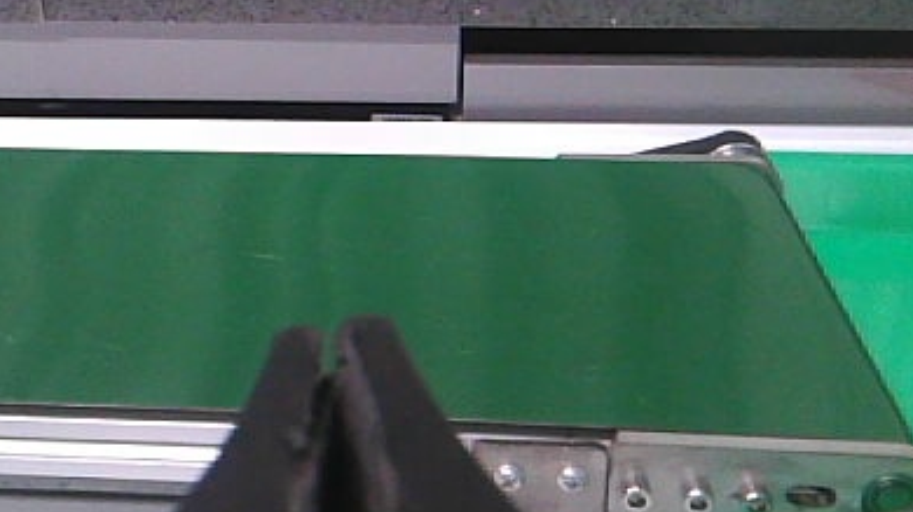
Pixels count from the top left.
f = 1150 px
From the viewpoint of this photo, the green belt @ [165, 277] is 0.363 meters away.
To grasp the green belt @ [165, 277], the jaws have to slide left.
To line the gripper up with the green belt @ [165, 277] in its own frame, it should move 0.054 meters to the left and 0.109 meters down.
